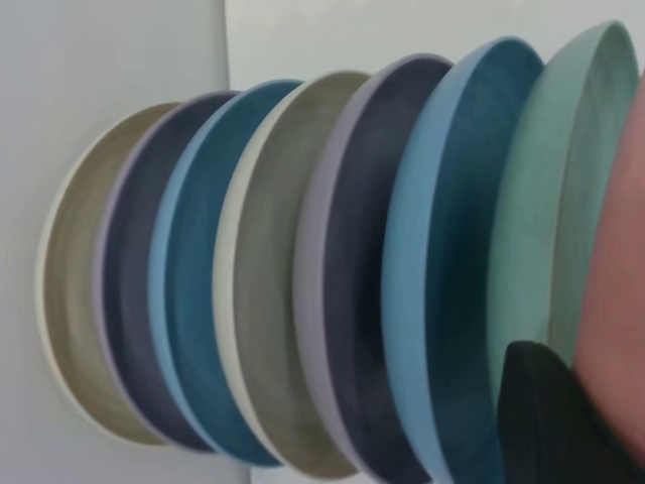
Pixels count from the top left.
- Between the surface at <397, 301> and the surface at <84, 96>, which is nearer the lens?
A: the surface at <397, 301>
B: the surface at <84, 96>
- A
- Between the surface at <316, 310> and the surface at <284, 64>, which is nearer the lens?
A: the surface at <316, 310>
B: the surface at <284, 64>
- A
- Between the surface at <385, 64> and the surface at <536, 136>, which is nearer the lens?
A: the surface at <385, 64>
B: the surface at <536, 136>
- B
